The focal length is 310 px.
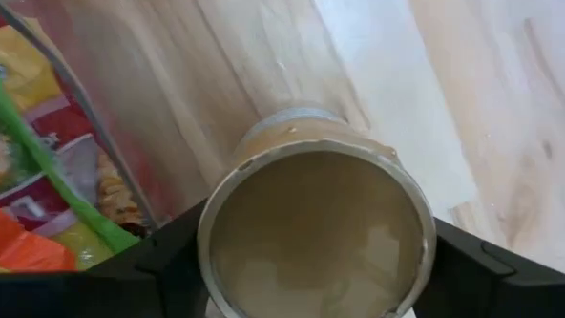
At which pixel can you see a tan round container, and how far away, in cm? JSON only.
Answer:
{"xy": [316, 229], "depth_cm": 7.9}

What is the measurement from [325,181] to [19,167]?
0.340 feet

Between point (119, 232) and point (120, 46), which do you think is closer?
point (119, 232)

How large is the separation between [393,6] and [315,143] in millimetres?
128

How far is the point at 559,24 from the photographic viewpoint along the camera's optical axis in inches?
6.44

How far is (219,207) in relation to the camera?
74mm

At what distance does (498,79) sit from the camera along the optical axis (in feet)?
0.561

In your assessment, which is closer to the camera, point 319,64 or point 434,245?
point 434,245

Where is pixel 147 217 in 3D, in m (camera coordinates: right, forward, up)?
(-0.068, 0.153, -0.029)

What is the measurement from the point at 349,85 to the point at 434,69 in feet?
0.153

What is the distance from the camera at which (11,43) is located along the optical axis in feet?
0.351

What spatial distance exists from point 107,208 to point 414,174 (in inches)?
6.42

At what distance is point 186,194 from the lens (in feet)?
0.614

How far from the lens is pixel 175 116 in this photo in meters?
0.175

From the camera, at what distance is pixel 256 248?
80mm

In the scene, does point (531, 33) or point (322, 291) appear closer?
point (322, 291)

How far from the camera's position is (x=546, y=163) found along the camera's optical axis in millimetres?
184

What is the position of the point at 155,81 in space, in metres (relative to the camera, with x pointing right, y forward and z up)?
(-0.071, 0.170, 0.043)
